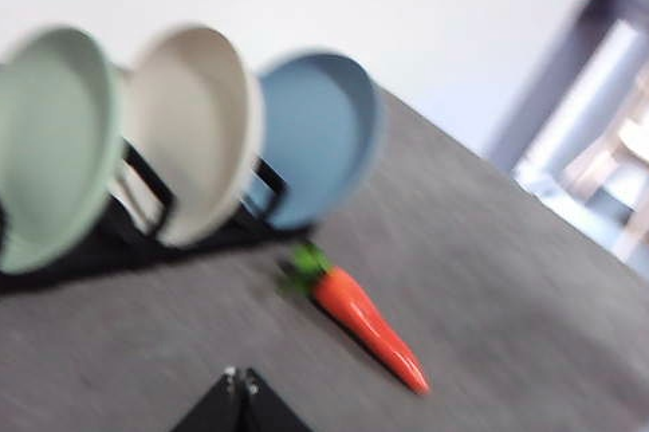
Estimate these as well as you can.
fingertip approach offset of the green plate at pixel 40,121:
40 centimetres.
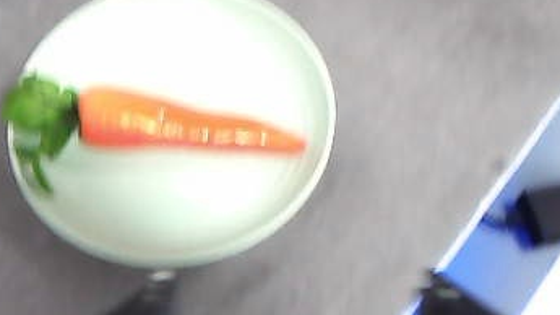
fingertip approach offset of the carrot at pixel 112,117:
32 centimetres.
